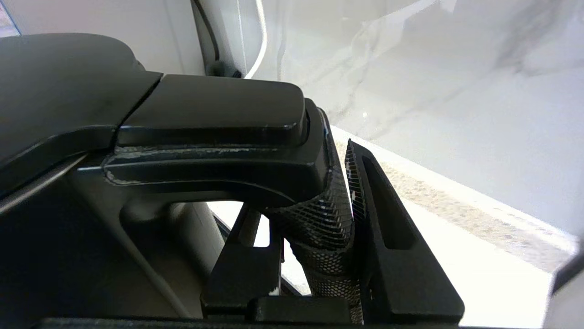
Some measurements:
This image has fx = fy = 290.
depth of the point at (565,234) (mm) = 281
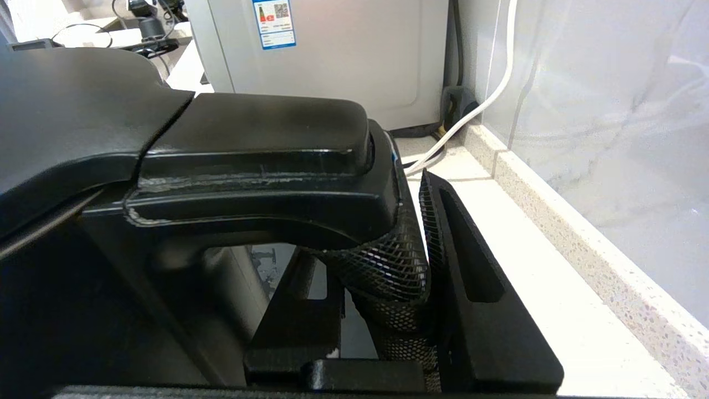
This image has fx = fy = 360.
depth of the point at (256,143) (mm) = 64
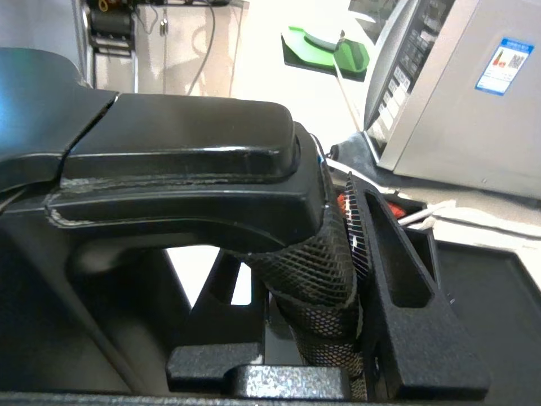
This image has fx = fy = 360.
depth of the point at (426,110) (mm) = 488
